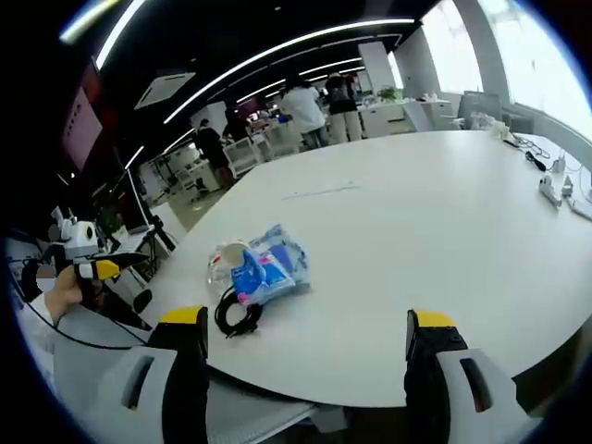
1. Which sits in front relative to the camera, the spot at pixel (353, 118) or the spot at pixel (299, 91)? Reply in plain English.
Comparing the spot at pixel (353, 118) and the spot at pixel (299, 91), the smaller distance from the camera belongs to the spot at pixel (299, 91).
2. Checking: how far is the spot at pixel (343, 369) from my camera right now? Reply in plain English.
In this image, the depth of the spot at pixel (343, 369) is roughly 8.2 in.
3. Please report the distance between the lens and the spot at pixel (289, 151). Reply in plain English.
As far as I can tell, the spot at pixel (289, 151) is 112.8 in from the camera.
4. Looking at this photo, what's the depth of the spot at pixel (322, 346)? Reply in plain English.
From the viewpoint of this photo, the spot at pixel (322, 346) is 9.7 in away.
